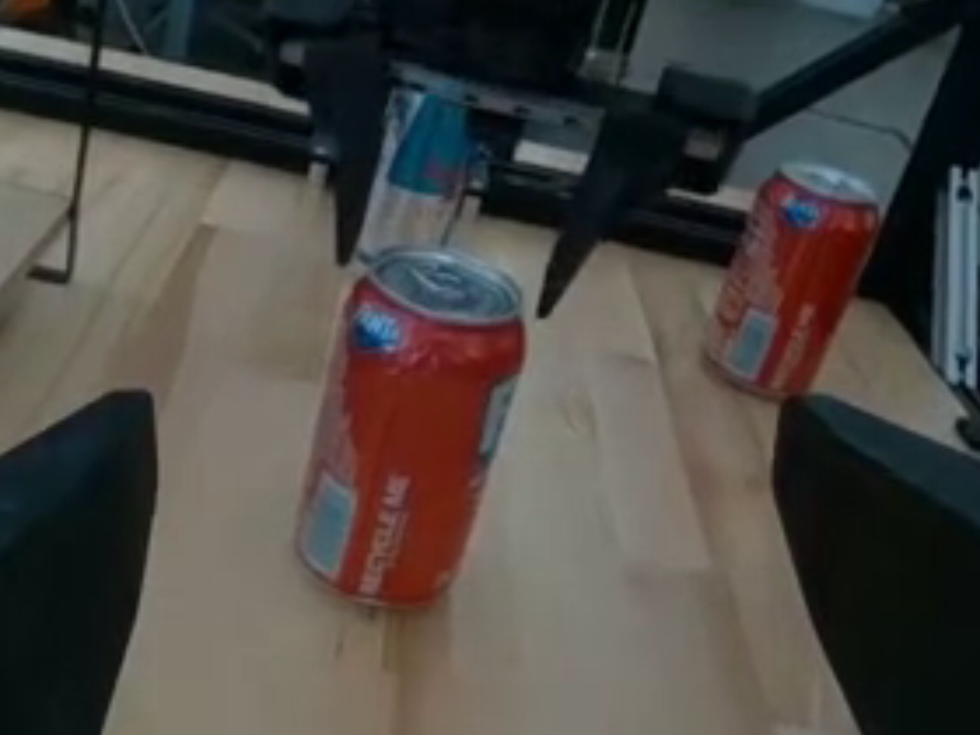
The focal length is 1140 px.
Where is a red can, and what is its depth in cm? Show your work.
Position in the image: (813, 218)
Opposite edges: (752, 388), (832, 168)
Apparent span = √((832 - 752)² + (388 - 168)²) = 234 px
True span ≈ 12.8 cm
Depth = focal length · true span / apparent span = 1140 · 12.8 / 234 = 62.4 cm
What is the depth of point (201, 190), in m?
0.730
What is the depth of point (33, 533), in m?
0.074
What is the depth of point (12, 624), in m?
0.071
